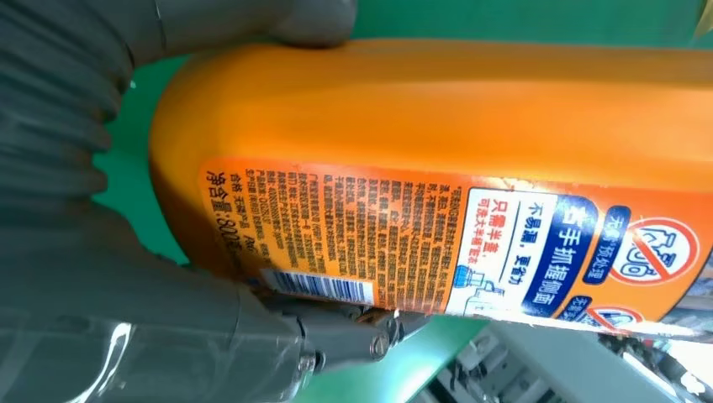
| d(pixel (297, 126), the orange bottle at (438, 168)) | 3 centimetres |
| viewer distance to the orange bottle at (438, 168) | 8 centimetres |
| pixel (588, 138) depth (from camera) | 7 centimetres |
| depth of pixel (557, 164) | 7 centimetres |
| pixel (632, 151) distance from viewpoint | 7 centimetres |
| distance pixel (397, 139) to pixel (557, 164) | 3 centimetres |
